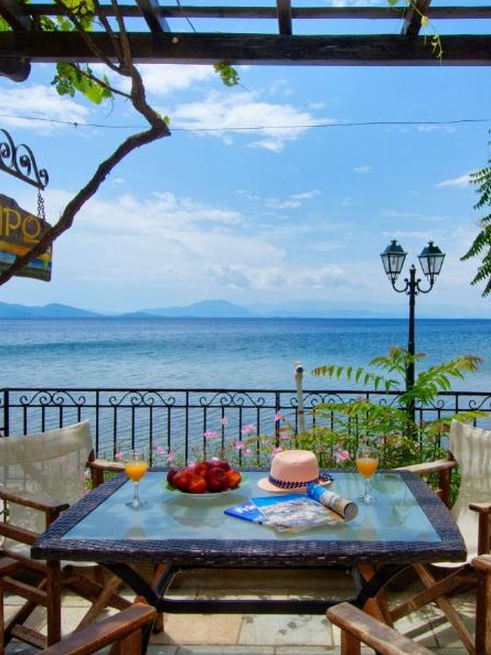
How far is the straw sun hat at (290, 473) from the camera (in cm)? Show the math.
Opposite edges: (258, 483), (331, 479)
Real size ≈ 32.0 cm
Size in pixels = √((331 - 258)² + (483 - 479)²) = 73 px
Focal length ≈ 570 px
Distance = focal length × real size / size in pixels = 570 × 32.0 / 73 = 249.9 cm
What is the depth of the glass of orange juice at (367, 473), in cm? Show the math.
Opposite edges: (361, 451), (371, 501)
Real size ≈ 21.7 cm
Size in pixels = √((371 - 361)² + (501 - 451)²) = 51 px
Distance = focal length × real size / size in pixels = 570 × 21.7 / 51 = 242.5 cm
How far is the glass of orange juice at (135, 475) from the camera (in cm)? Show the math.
Opposite edges: (136, 451), (136, 508)
Real size ≈ 24.1 cm
Size in pixels = 508 - 451 = 57 px
Distance = focal length × real size / size in pixels = 570 × 24.1 / 57 = 241.0 cm
